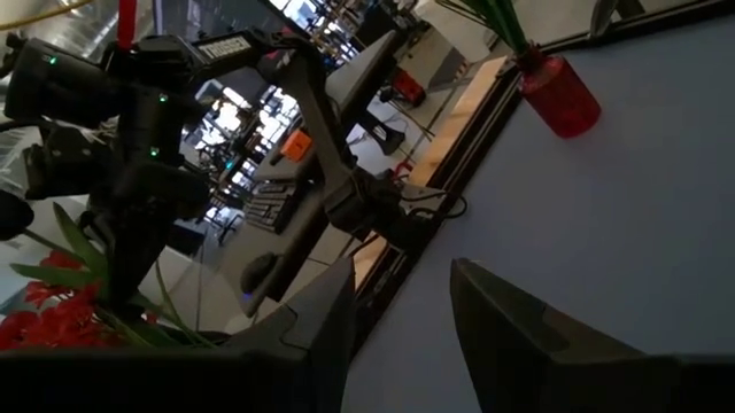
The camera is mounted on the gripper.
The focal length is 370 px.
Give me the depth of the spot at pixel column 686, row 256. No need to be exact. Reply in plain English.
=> From the look of it, the spot at pixel column 686, row 256 is 29 cm from the camera.
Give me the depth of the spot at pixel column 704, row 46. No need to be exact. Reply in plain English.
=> From the look of it, the spot at pixel column 704, row 46 is 39 cm from the camera.
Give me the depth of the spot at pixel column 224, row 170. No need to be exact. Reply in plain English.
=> From the look of it, the spot at pixel column 224, row 170 is 360 cm from the camera.
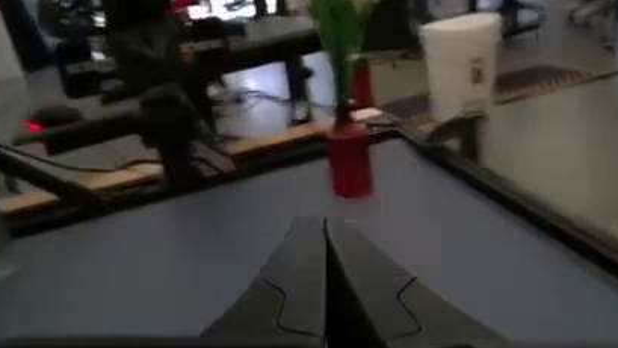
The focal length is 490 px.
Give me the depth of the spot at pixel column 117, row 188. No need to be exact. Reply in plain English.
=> From the look of it, the spot at pixel column 117, row 188 is 77 cm from the camera.
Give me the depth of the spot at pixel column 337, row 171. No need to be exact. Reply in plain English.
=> From the look of it, the spot at pixel column 337, row 171 is 67 cm from the camera.
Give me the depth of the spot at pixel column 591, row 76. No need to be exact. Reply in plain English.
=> From the look of it, the spot at pixel column 591, row 76 is 353 cm from the camera.
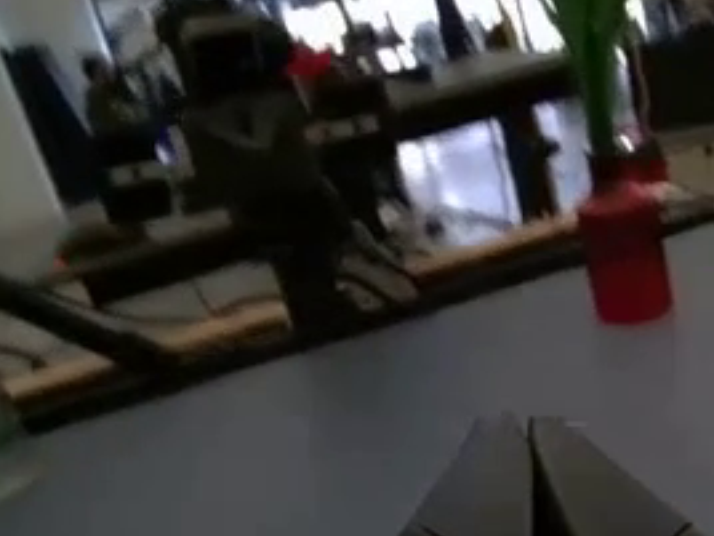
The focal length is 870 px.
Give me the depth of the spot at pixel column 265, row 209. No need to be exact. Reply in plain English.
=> From the look of it, the spot at pixel column 265, row 209 is 73 cm from the camera.
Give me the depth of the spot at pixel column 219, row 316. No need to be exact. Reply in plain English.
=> From the look of it, the spot at pixel column 219, row 316 is 92 cm from the camera.
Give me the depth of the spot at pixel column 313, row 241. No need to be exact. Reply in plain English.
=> From the look of it, the spot at pixel column 313, row 241 is 74 cm from the camera.
